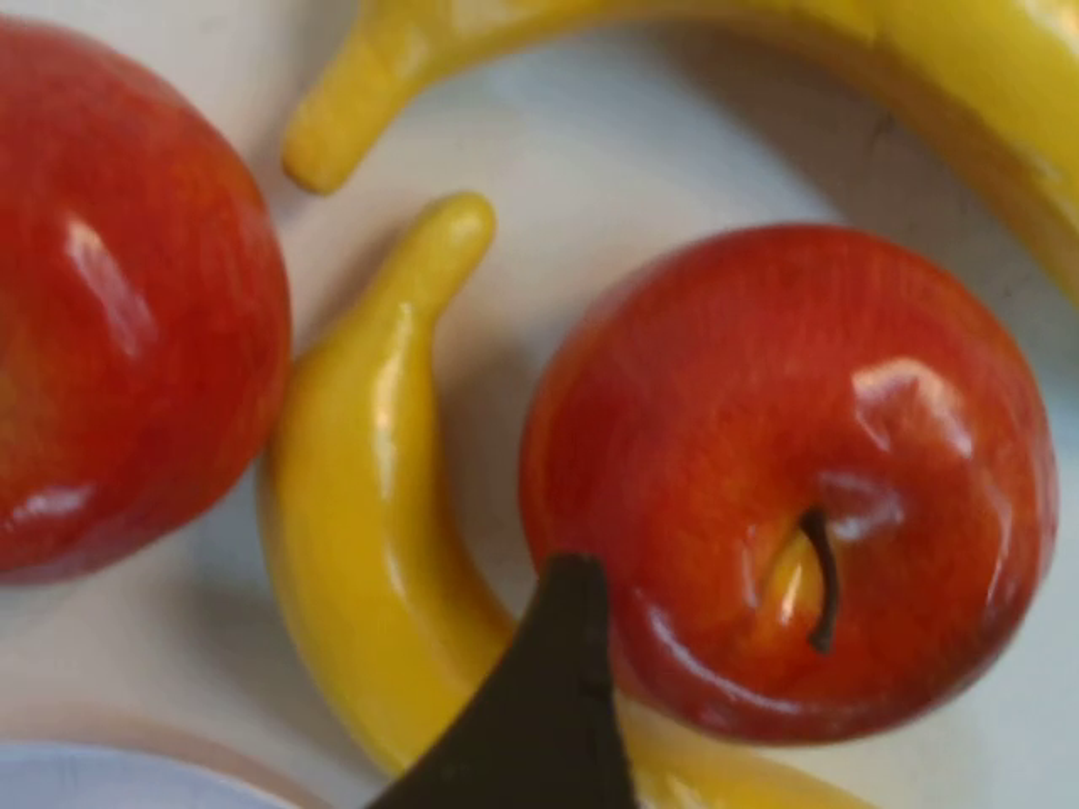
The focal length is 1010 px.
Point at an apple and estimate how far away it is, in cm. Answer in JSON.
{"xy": [788, 430], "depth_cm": 13.1}
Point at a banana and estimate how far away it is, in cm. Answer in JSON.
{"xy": [398, 627], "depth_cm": 17.2}
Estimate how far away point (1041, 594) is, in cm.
20.8
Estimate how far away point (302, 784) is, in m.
0.218
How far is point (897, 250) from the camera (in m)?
0.143
